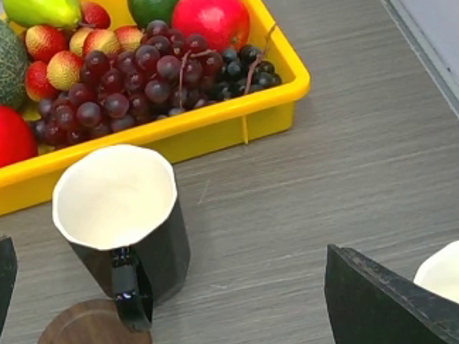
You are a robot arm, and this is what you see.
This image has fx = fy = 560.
If the gripper is at the image centre, which way, left or right, must it move in the image to reach the black mug located at column 115, row 205?
Answer:
Left.
Which side edge of the frame is the black mug located at column 115, row 205 closest to: left or right?
Answer:
Left.
